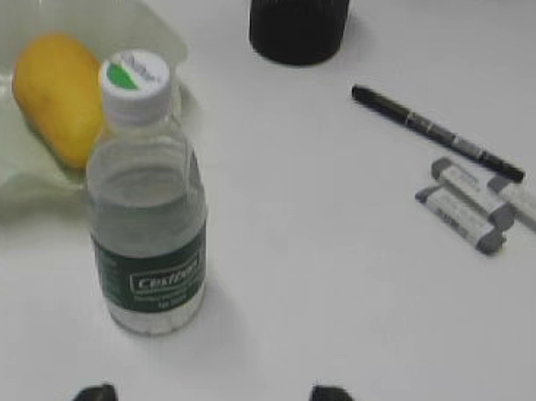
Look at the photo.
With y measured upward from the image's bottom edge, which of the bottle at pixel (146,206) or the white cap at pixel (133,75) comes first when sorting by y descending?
the white cap
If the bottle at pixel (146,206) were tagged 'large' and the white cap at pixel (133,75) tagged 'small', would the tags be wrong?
no
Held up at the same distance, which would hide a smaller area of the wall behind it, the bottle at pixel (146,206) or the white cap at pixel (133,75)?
the white cap
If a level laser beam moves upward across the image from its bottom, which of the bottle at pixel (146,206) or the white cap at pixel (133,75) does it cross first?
the bottle
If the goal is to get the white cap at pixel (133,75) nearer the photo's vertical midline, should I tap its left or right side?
left
